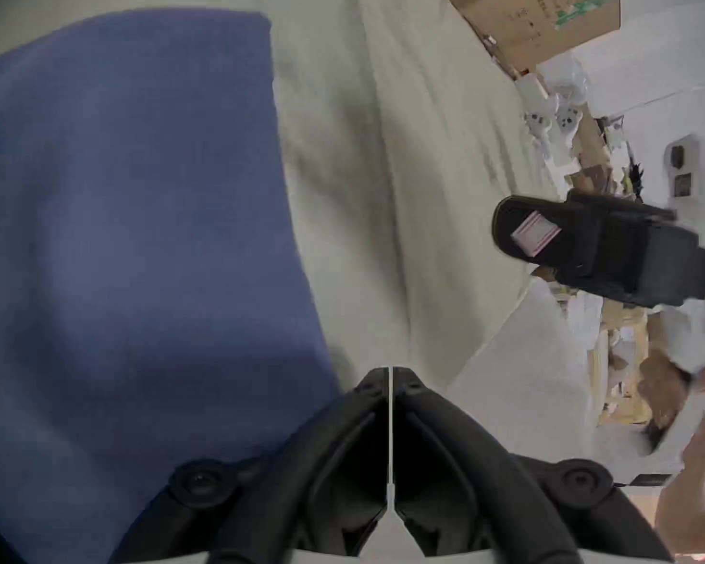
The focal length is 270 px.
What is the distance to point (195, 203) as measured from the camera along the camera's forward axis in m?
0.087

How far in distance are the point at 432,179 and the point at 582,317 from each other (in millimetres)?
707

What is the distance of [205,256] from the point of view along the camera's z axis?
8.8 cm

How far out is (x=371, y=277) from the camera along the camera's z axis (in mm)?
132

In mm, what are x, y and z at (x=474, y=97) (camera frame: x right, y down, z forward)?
(148, -232, 266)

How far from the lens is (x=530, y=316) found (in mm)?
239

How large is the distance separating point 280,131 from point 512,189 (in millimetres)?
277

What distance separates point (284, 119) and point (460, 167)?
155mm

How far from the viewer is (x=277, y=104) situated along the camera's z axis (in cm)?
11.1

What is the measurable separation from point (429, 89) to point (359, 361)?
233 mm

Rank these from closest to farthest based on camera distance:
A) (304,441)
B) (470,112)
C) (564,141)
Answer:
1. (304,441)
2. (470,112)
3. (564,141)

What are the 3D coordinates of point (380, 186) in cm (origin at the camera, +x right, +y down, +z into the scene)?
(1.5, -5.3, 14.4)

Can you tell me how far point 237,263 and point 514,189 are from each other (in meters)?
0.318

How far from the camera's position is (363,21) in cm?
16.1

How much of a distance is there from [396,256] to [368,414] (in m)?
0.087

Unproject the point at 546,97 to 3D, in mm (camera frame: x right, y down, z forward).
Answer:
(501, -487, 480)

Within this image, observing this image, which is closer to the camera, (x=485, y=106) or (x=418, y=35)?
(x=418, y=35)

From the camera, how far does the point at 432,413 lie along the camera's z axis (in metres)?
0.075

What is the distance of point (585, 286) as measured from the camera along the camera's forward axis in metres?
0.101

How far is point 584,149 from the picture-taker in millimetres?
981

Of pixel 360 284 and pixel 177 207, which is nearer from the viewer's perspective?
pixel 177 207

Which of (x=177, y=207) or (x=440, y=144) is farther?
(x=440, y=144)

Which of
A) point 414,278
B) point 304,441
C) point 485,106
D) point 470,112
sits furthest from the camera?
point 485,106
